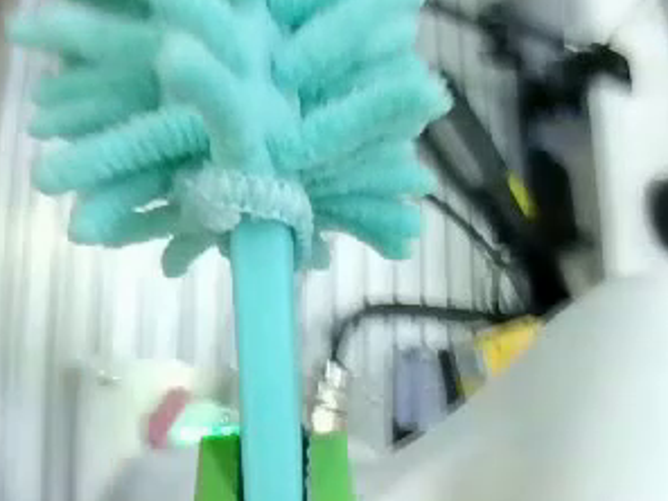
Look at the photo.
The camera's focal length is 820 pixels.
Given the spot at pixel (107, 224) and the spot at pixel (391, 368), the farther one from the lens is the spot at pixel (391, 368).
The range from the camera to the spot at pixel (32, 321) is 0.499 m.
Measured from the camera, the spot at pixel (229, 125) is 0.117 m away.
